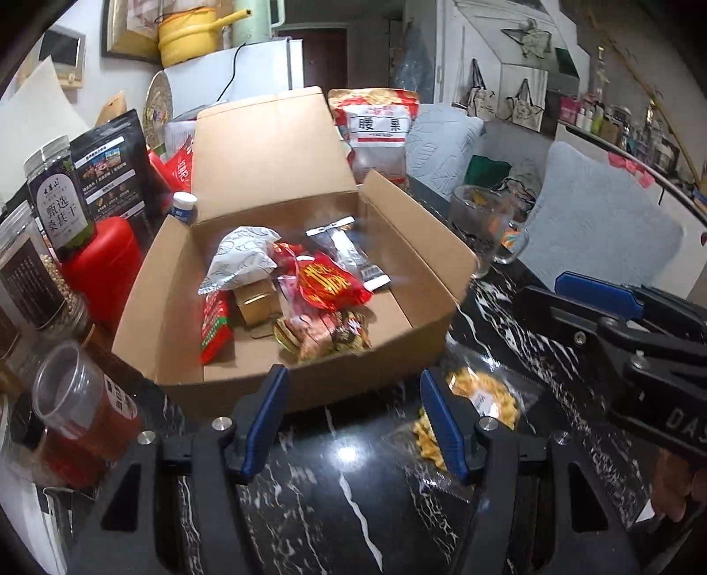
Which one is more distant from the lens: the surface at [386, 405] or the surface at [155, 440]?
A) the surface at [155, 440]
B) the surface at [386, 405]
B
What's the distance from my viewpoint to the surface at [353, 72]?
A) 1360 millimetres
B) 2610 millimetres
B
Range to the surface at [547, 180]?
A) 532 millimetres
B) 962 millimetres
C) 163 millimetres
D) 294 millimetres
A
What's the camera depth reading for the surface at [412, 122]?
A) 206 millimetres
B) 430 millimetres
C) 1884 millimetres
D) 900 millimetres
B
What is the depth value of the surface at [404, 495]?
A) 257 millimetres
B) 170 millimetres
B
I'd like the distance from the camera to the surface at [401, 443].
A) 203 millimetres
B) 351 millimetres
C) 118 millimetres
A
